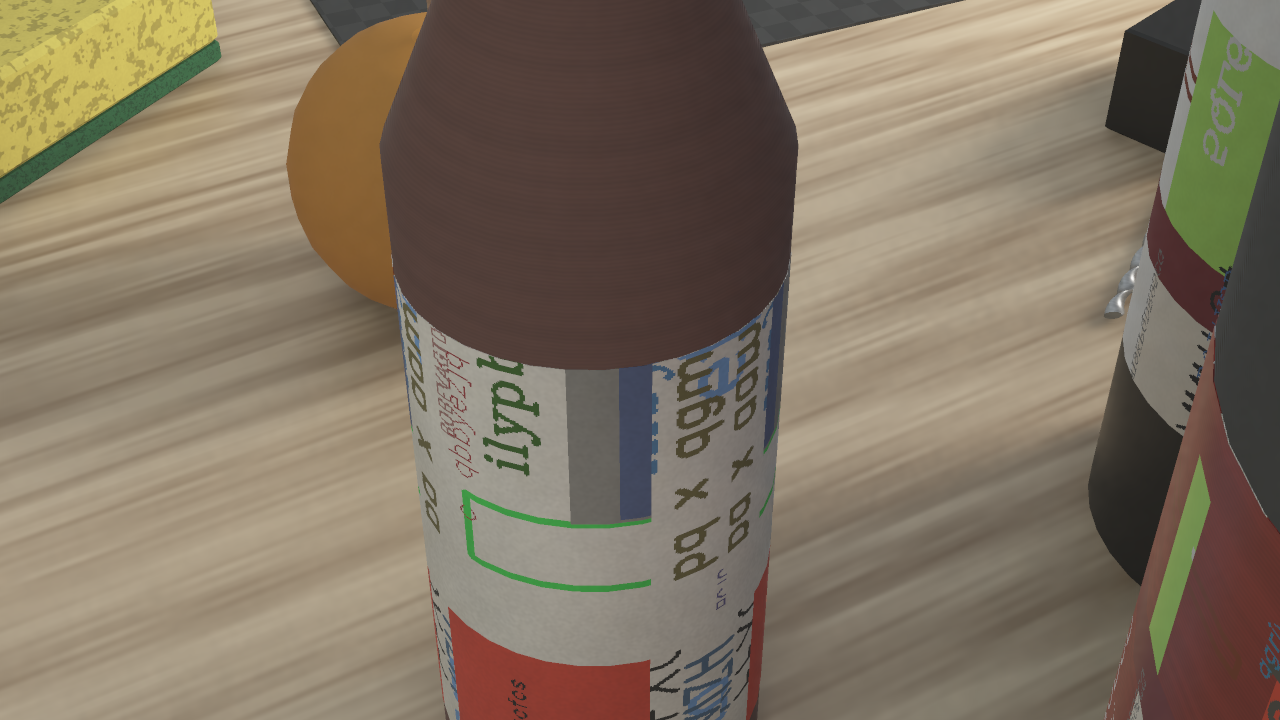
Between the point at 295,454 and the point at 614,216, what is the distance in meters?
0.176

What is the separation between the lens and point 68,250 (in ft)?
1.360

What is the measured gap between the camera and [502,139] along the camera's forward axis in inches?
7.83

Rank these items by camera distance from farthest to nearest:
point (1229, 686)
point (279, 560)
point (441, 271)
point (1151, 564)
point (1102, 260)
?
point (1102, 260), point (279, 560), point (441, 271), point (1151, 564), point (1229, 686)

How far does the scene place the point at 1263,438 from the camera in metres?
0.123

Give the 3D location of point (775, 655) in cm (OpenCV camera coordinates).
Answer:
(2.6, 5.6, 31.3)

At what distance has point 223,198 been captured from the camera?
0.432 meters

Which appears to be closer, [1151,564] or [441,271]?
[1151,564]

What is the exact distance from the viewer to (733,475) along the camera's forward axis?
9.27 inches

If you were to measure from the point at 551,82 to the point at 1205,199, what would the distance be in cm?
13.5

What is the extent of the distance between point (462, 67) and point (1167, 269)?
15.0 centimetres

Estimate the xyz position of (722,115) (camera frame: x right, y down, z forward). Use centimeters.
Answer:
(1.0, -3.0, 20.3)

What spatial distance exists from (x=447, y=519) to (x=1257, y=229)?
143 mm

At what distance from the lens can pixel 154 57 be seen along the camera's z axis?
0.463 meters

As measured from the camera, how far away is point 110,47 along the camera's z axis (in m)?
0.446

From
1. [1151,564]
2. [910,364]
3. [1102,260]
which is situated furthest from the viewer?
[1102,260]

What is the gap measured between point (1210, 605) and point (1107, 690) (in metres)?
0.182

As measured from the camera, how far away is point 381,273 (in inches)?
14.26

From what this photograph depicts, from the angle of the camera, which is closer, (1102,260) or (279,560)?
(279,560)

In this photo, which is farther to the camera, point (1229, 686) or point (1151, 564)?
point (1151, 564)

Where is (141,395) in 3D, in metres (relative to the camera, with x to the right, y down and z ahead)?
(-0.112, 0.008, 0.371)

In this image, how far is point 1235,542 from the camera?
5.07 inches

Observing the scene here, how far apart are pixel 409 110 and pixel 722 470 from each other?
66 mm
